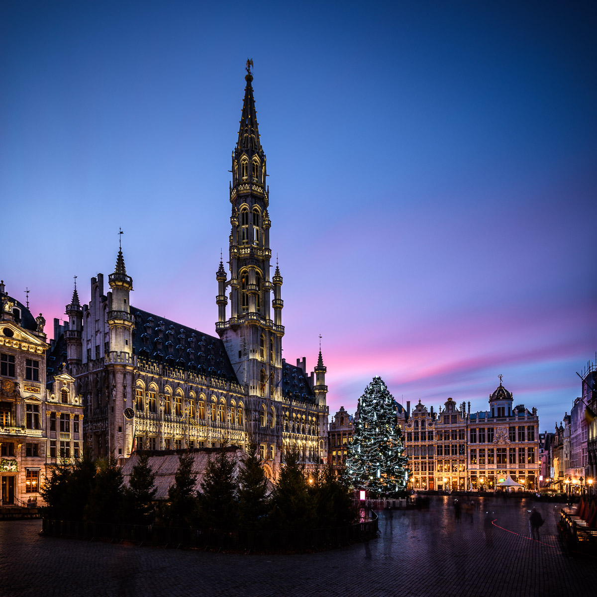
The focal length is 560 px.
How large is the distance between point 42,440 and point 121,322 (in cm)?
1573

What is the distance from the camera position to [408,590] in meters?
19.0

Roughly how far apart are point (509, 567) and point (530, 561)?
82.9 inches

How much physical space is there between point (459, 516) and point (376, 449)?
18615 mm

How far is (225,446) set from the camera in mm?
34281

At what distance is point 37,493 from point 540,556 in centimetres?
4284

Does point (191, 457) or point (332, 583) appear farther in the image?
point (191, 457)

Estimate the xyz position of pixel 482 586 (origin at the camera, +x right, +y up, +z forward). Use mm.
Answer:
(6471, -10122, 19656)

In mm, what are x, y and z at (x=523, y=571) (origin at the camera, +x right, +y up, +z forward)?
(8946, -10887, 22297)

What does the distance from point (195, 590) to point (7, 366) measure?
3847cm

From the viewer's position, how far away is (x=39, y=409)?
2055 inches

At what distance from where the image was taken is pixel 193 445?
72.8 meters

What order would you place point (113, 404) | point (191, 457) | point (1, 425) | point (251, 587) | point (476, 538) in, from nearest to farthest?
point (251, 587) < point (476, 538) < point (191, 457) < point (1, 425) < point (113, 404)

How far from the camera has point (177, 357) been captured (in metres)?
76.7

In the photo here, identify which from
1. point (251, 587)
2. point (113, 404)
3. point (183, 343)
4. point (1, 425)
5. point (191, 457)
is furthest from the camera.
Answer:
point (183, 343)

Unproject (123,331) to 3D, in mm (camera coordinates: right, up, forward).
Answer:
(-19822, -3683, 63281)

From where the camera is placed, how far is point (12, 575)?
20812mm

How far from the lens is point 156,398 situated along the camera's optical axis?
6794 centimetres

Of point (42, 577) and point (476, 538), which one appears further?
point (476, 538)

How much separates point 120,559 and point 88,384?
42985mm

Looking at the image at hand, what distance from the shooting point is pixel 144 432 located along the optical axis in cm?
6475

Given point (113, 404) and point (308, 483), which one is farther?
point (113, 404)

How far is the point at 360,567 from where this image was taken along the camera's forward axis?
22.9 m
